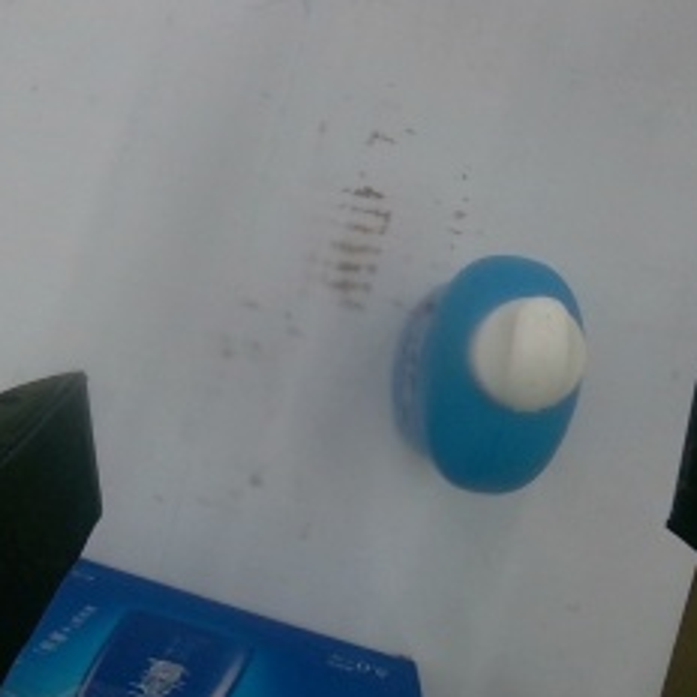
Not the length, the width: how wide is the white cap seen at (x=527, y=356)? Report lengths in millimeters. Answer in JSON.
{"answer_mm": 32}
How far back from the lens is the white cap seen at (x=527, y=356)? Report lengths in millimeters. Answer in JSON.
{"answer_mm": 185}
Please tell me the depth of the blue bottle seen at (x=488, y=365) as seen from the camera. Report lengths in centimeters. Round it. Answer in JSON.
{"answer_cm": 19}
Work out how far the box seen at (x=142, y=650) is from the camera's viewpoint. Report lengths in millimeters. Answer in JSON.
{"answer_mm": 300}
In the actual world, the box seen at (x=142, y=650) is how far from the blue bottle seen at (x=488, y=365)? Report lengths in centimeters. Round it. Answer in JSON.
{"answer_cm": 22}
